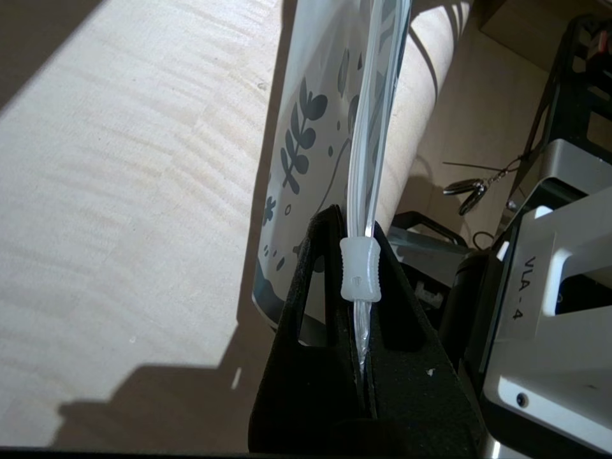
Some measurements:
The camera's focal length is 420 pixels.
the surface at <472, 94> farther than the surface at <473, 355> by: 86.5 cm
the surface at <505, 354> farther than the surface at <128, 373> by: 16.4 cm
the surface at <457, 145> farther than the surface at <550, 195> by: 76.7 cm
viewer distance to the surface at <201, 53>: 24.4 cm
